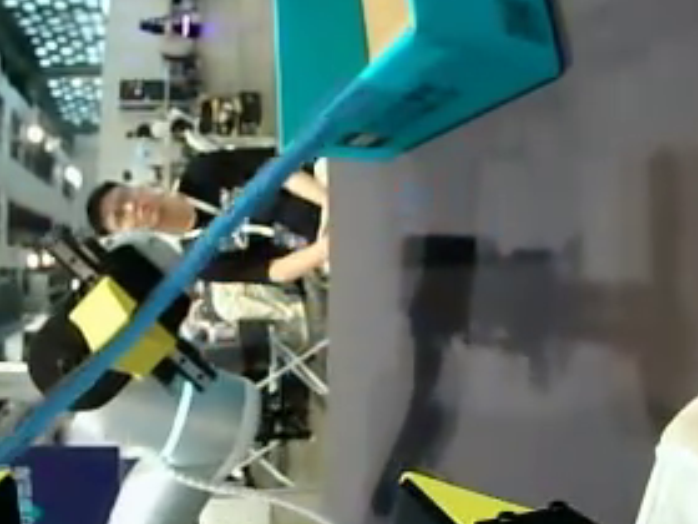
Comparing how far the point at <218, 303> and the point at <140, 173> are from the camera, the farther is the point at <140, 173>.
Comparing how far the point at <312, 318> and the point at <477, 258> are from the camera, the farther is the point at <312, 318>.
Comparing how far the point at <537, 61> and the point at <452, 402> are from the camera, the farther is the point at <452, 402>.
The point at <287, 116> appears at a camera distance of six hundred sixty-nine millimetres.
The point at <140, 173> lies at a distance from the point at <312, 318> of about four thousand three hundred forty-four millimetres.
